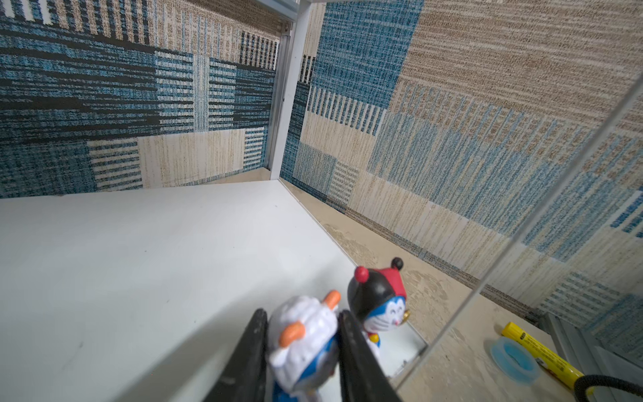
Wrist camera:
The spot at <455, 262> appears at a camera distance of 20.2in.
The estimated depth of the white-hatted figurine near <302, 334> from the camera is 3.0in.
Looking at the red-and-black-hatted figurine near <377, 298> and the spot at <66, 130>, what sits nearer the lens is the red-and-black-hatted figurine near <377, 298>.
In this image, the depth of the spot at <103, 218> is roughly 6.0in.
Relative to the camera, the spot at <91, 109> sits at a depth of 13.7in.
